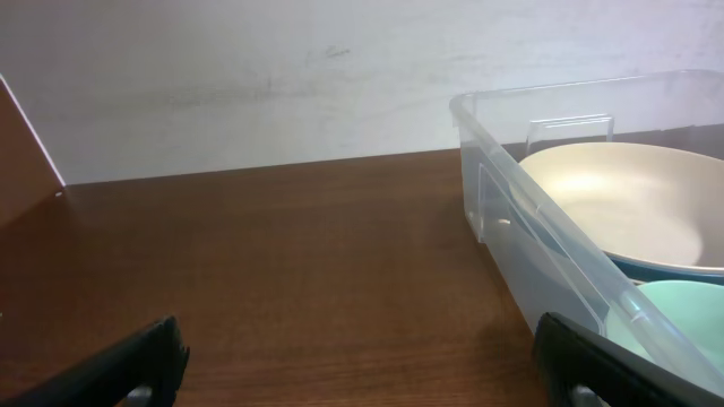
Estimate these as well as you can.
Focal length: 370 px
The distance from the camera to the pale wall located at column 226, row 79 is 57 cm.
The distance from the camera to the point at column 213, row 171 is 65 cm.
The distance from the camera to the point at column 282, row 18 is 53 cm.
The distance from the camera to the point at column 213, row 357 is 30 cm.
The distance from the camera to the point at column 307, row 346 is 30 cm.
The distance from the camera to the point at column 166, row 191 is 59 cm.
